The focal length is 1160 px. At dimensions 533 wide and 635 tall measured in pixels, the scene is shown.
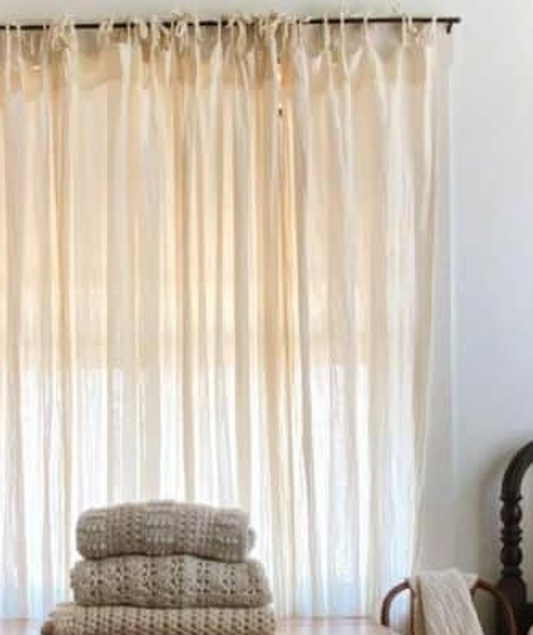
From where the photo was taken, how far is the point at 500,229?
3278mm

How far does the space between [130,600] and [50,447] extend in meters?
0.58

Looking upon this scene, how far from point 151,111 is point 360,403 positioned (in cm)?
96

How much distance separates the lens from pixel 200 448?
3.06 meters

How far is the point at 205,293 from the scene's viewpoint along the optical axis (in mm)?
3099

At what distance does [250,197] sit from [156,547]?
0.99 meters

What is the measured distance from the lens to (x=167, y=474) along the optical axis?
305 centimetres

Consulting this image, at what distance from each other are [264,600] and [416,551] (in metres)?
0.62

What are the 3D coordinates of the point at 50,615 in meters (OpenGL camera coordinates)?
(-0.50, -0.69, -2.62)

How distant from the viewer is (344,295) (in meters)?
3.11

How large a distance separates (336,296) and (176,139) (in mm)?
602

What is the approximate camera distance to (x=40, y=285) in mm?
3067

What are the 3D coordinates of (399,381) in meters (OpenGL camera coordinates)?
(0.35, -0.17, -3.12)

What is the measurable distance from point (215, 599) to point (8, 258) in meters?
1.08

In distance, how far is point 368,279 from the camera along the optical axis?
3149mm

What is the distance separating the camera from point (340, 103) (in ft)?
10.4

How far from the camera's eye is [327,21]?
3.22 m

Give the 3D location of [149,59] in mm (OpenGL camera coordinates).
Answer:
(-318, 695, -3163)
